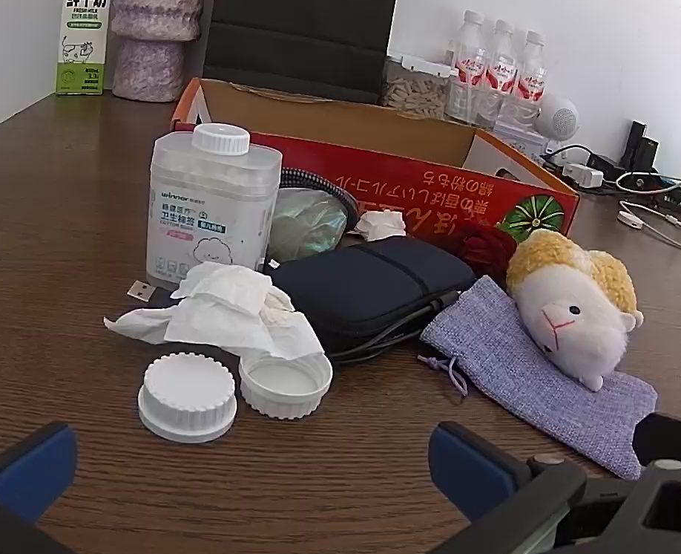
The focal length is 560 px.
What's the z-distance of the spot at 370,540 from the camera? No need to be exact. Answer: About 19cm from the camera.
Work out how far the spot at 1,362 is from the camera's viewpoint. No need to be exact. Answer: That's 21cm.
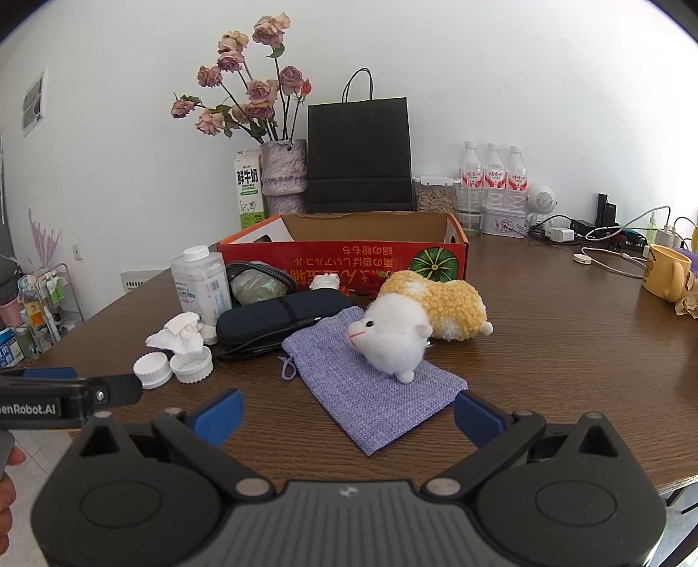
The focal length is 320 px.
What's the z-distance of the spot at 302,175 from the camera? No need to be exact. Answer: About 79cm from the camera.
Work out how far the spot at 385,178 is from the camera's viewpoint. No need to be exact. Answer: That's 72cm.
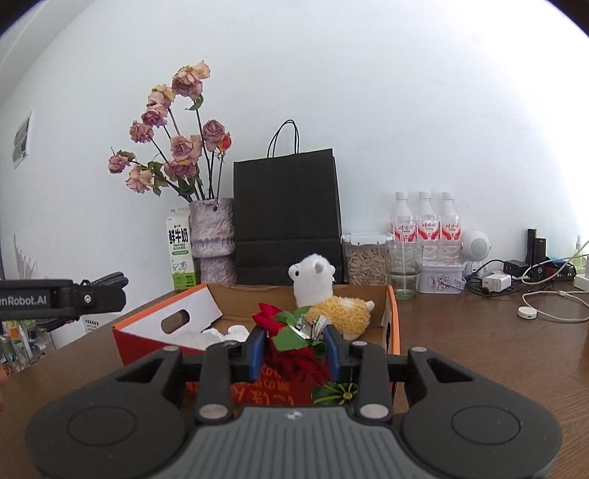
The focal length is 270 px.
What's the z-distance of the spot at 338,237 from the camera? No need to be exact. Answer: About 60cm from the camera.
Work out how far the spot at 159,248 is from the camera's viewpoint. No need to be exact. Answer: That's 85cm.
